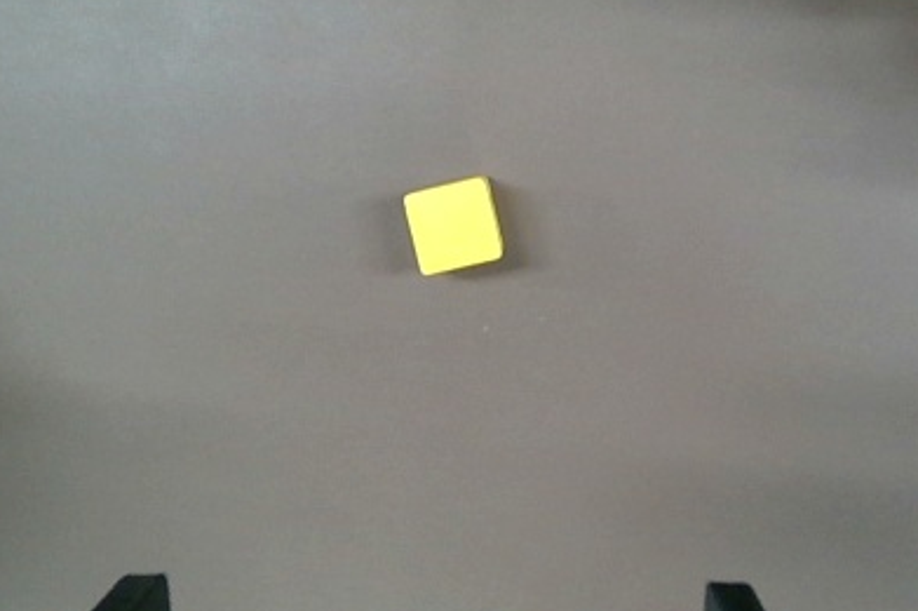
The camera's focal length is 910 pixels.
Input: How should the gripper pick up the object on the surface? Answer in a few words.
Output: Turn slightly to grip opposite sides.
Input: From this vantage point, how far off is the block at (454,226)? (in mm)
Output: About 537 mm
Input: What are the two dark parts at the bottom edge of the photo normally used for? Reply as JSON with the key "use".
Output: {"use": "gripping and holding objects"}
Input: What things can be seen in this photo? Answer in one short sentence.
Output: A yellow block sits on a plain grey surface, with two dark gripper tips at the bottom edge.
